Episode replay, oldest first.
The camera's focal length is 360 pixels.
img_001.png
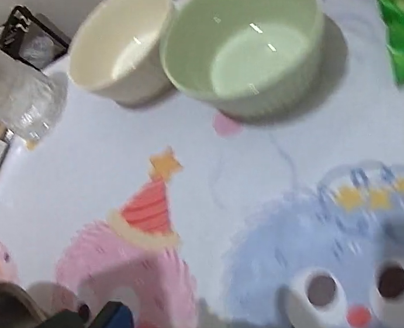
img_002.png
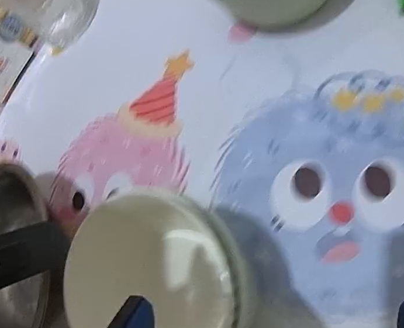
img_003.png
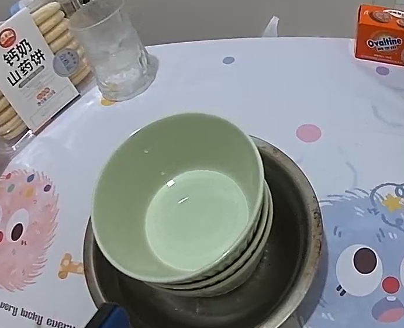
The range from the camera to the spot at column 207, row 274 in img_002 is 22.2cm.
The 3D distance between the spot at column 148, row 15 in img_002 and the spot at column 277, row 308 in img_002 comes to 30.0cm.
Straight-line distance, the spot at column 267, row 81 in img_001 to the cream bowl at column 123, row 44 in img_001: 20.5cm.
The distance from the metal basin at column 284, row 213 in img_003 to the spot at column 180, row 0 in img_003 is 94.0cm.
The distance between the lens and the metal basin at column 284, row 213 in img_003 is 26.6cm.
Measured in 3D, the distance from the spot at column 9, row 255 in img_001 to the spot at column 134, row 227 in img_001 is 19.3cm.
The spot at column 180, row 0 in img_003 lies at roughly 102.4cm from the camera.
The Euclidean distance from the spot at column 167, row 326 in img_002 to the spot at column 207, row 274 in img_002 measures 4.5cm.
